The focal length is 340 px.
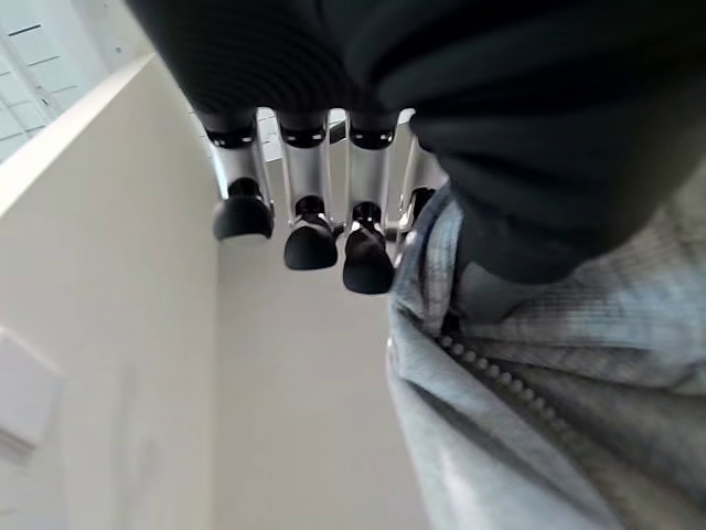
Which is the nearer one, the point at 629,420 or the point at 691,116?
the point at 691,116

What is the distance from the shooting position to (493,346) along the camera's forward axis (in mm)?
98

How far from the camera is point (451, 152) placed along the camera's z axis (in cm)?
6.3

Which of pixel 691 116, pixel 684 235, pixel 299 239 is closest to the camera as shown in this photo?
pixel 691 116

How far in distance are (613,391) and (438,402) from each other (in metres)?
0.042

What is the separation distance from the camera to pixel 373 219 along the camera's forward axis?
0.149m

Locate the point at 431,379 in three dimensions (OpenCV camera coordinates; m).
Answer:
(0.021, 0.027, 0.100)

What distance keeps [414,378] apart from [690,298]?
2.56 inches

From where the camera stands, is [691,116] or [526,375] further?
[526,375]

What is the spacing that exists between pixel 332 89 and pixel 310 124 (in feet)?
0.131

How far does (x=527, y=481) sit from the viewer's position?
7.9 centimetres

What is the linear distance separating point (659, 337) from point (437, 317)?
0.050 metres

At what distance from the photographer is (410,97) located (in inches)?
2.41

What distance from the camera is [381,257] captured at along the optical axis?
0.472 feet

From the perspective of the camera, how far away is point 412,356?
10.4 cm

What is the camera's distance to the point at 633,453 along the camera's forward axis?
7.4 centimetres

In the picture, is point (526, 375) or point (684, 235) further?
point (526, 375)

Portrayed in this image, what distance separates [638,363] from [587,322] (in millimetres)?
14

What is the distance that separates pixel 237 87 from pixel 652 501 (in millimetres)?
120

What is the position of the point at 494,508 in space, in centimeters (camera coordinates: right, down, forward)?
(3.2, 5.3, 8.2)

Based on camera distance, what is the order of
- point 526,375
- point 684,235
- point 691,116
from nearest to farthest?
point 691,116 < point 684,235 < point 526,375

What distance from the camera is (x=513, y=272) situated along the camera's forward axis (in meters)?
0.070

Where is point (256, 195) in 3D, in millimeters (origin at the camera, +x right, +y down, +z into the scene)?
(-41, -35, 137)
